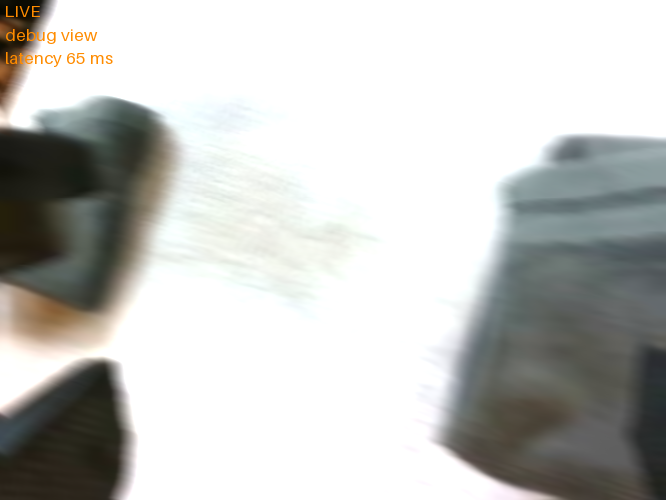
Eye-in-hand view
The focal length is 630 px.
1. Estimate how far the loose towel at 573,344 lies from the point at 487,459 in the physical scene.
6.5 centimeters
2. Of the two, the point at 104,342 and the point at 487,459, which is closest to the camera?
The point at 487,459
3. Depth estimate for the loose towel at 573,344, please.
28.0 centimeters
